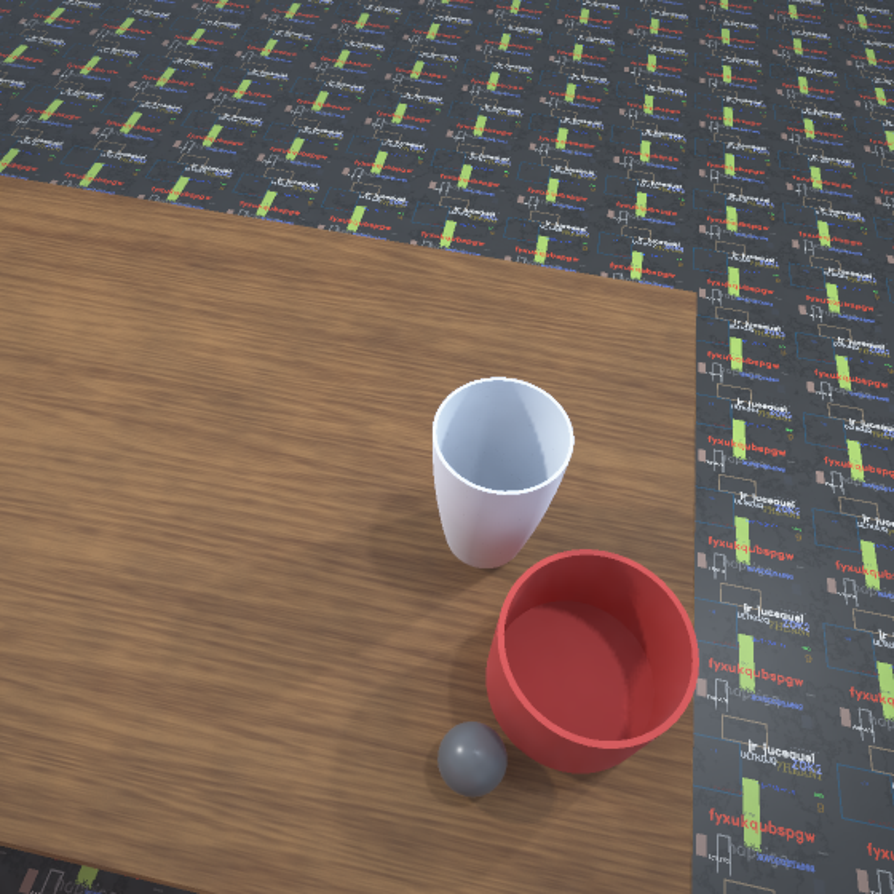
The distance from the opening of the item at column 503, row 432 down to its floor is 4.7 inches.
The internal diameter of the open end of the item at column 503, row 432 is 3.0 inches.
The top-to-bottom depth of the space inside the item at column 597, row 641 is 2.9 inches.
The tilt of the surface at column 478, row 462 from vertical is 7°.
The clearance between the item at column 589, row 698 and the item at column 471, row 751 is 0.3 inches.
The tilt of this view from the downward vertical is 33°.
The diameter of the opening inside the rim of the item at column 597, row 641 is 4.1 inches.
